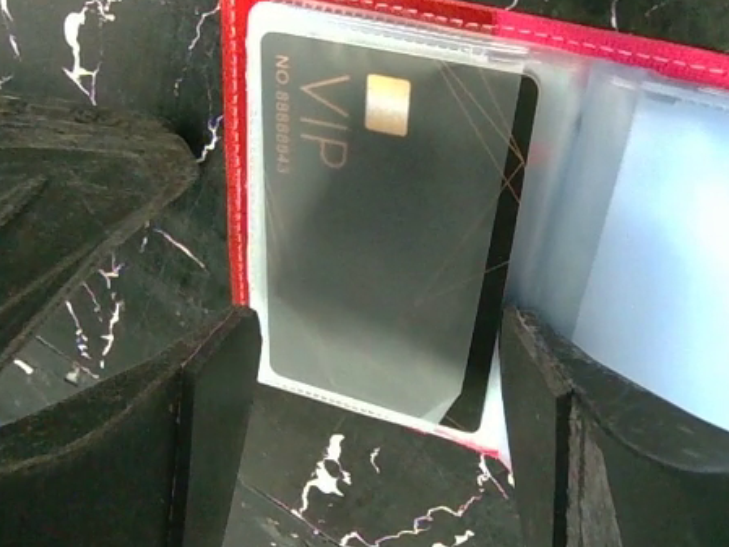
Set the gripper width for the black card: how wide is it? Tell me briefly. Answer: Just about 2.1 inches.
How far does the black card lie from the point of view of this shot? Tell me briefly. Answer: 5.3 inches.
